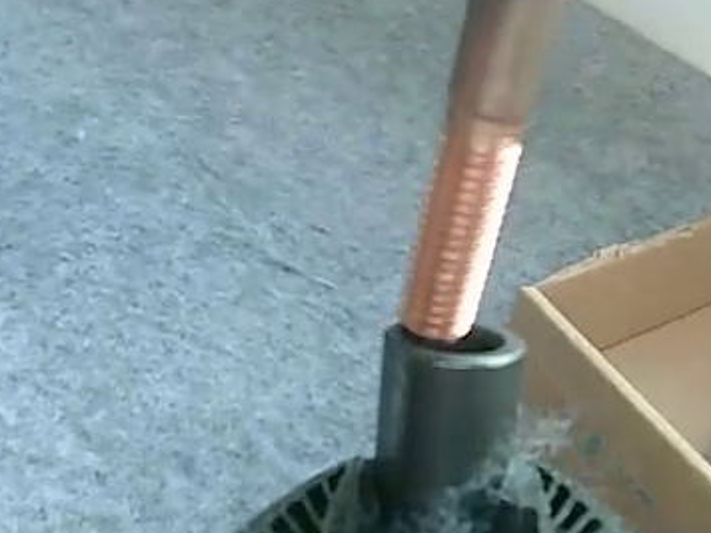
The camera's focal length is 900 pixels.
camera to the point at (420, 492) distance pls 0.111 m
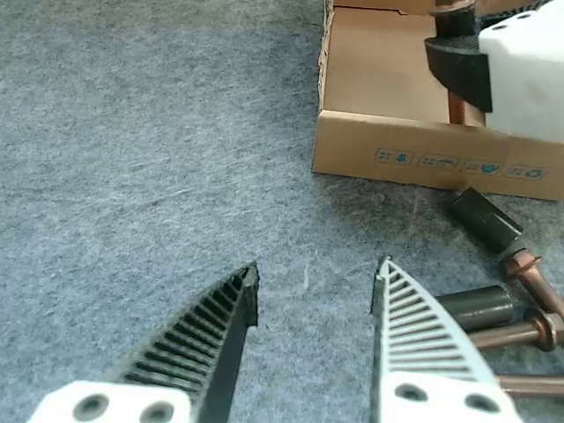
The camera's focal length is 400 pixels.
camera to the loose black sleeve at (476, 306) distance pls 0.183 m
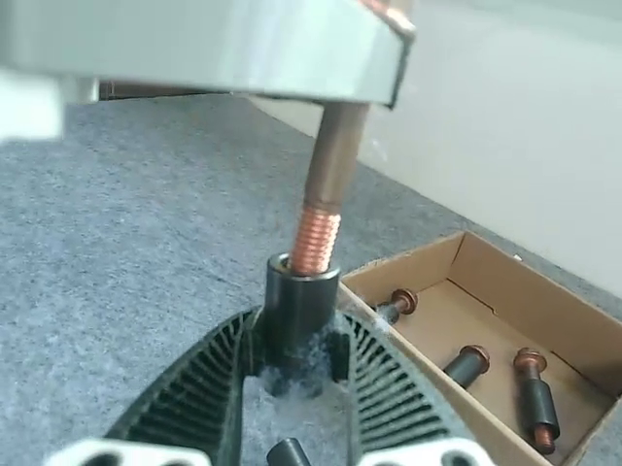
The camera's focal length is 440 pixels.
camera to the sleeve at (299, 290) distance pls 0.105 m
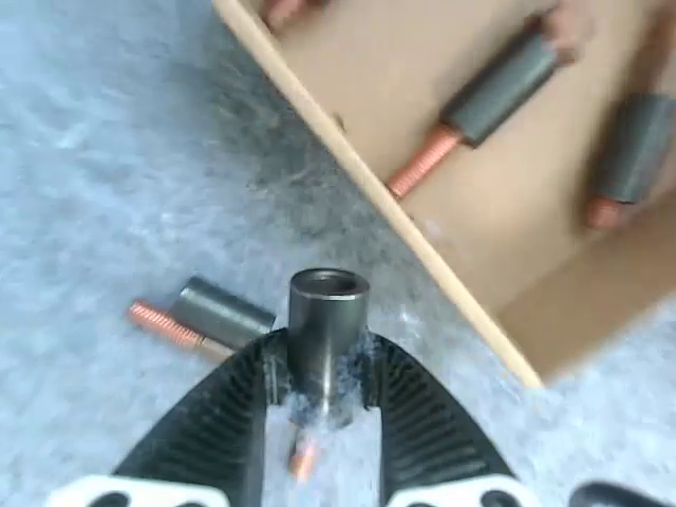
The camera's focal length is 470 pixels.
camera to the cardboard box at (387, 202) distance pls 0.120 m
